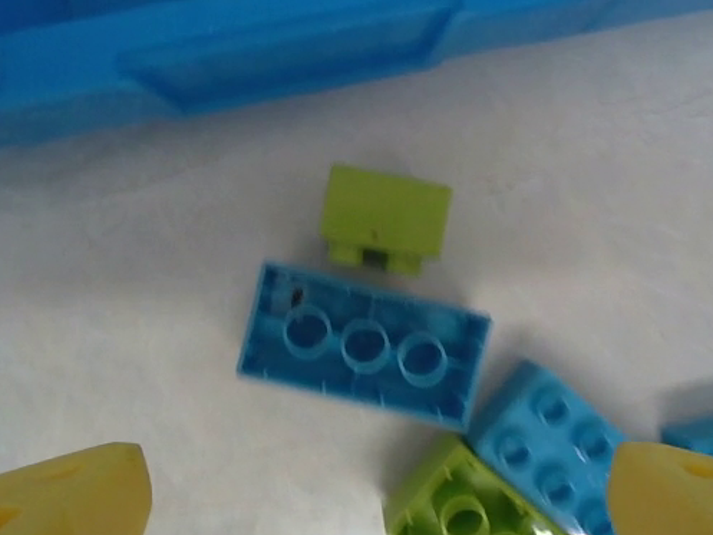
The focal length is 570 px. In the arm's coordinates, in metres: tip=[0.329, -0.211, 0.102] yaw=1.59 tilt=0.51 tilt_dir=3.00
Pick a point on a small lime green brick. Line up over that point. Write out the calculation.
Small lime green brick: pixel (385, 217)
Going straight down, the gripper lands at: (357, 402)
Offset right in the picture: about 0.007 m
Offset up in the picture: about 0.048 m
Picture right, in the arm's axes = (cos(yaw), sin(yaw)) = (cos(1.59), sin(1.59)) = (-0.019, 1.000)
Picture up, in the arm's axes = (-sin(yaw), cos(yaw)) = (-1.000, -0.019)
Move = offset right * picture right + offset up * picture up = 0.007 * (-0.019, 1.000) + 0.048 * (-1.000, -0.019) = (-0.048, 0.006) m
Target = tip + move = (0.329, -0.211) + (-0.048, 0.006) = (0.281, -0.205) m
Length of the move = sqrt((-0.048)^2 + 0.006^2) = 0.048 m
Lined up before the move (within 0.02 m)? 0.048 >= 0.02, so no
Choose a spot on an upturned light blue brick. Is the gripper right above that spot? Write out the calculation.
Upturned light blue brick: pixel (363, 344)
Going straight down, the gripper lands at: (357, 402)
Offset right in the picture: about 0.002 m
Offset up in the picture: about 0.014 m
Picture right, in the arm's axes = (cos(yaw), sin(yaw)) = (cos(1.59), sin(1.59)) = (-0.019, 1.000)
Picture up, in the arm's axes = (-sin(yaw), cos(yaw)) = (-1.000, -0.019)
Move = offset right * picture right + offset up * picture up = 0.002 * (-0.019, 1.000) + 0.014 * (-1.000, -0.019) = (-0.014, 0.002) m
Target = tip + move = (0.329, -0.211) + (-0.014, 0.002) = (0.315, -0.209) m
Length of the move = sqrt((-0.014)^2 + 0.002^2) = 0.014 m
Lined up (within 0.02 m)? 0.014 < 0.02, so yes
